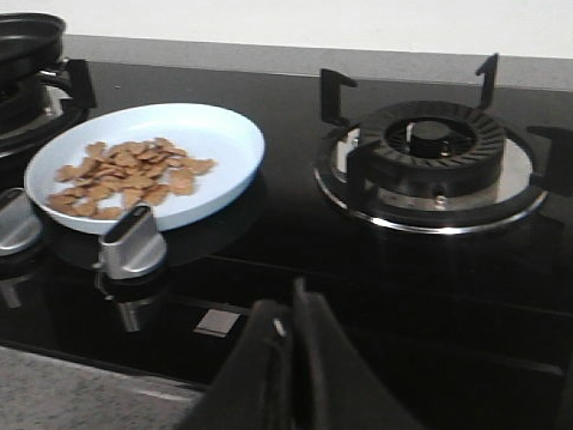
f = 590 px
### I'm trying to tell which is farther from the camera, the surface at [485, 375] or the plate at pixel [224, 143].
the plate at pixel [224, 143]

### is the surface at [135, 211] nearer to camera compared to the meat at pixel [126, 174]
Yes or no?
yes

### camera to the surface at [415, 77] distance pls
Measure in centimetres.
62.2 cm

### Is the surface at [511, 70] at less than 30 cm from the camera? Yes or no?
no

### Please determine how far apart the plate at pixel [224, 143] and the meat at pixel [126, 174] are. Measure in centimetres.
9.0 cm

